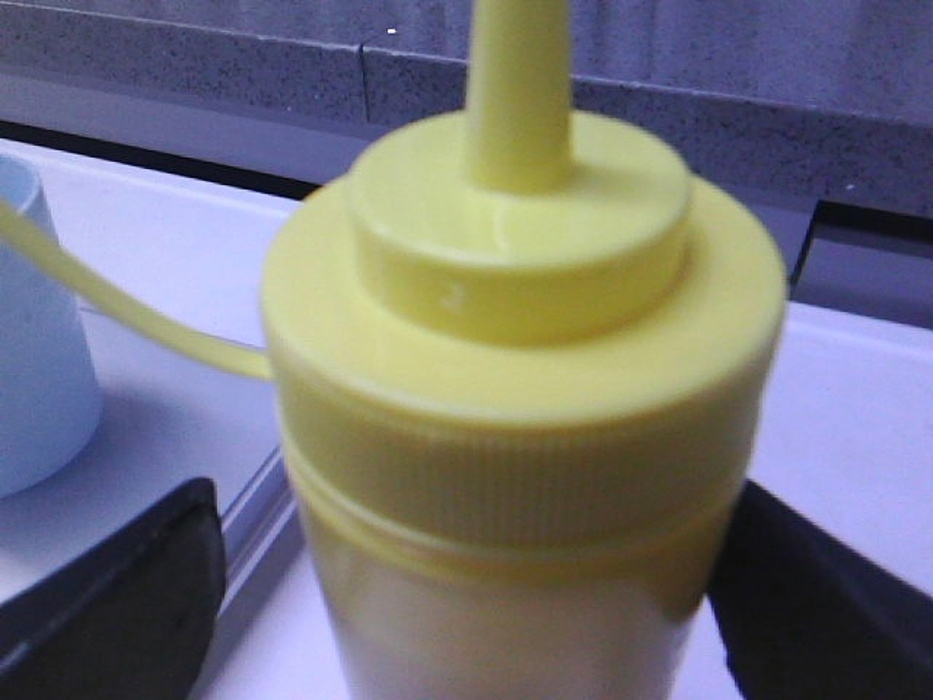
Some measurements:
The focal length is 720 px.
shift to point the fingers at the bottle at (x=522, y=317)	Right 0 cm; up 5 cm
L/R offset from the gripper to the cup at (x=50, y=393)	Left 12 cm
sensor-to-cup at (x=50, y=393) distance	20 cm
